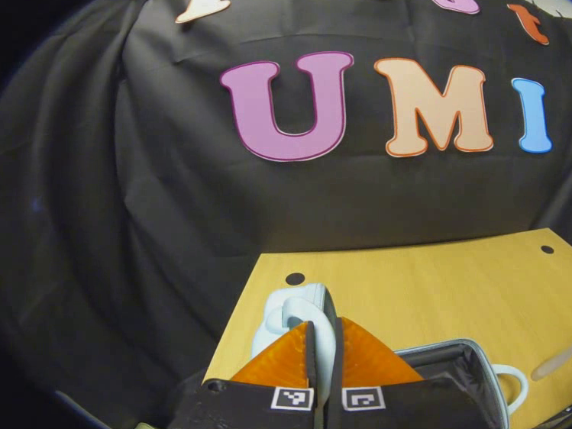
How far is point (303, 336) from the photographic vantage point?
0.112 meters

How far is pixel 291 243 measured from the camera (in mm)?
716

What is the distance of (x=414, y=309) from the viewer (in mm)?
448

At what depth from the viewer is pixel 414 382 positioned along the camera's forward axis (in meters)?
0.058

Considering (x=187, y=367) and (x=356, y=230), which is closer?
(x=356, y=230)

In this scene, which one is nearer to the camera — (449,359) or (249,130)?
(449,359)

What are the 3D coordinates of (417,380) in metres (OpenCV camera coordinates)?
(0.047, 0.074, 0.063)

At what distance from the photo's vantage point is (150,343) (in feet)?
2.128

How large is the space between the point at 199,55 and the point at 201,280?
0.798 m

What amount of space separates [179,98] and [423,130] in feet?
2.127

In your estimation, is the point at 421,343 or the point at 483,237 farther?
the point at 483,237

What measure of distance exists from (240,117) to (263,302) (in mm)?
516

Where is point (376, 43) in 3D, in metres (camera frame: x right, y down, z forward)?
(0.197, -0.491, 0.435)

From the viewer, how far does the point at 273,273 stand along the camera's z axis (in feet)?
2.213

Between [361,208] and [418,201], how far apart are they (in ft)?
0.538

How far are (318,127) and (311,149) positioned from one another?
6.4 cm

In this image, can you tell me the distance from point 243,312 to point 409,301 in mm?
395

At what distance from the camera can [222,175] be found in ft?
2.097

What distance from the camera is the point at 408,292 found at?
501mm

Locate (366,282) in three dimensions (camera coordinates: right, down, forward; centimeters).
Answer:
(19.7, 19.6, 56.7)

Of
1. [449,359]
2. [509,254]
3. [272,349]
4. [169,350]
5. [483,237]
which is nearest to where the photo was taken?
[272,349]

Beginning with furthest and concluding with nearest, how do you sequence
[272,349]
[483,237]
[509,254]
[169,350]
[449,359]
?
1. [169,350]
2. [483,237]
3. [509,254]
4. [449,359]
5. [272,349]

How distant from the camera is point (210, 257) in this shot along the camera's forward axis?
30.03 inches
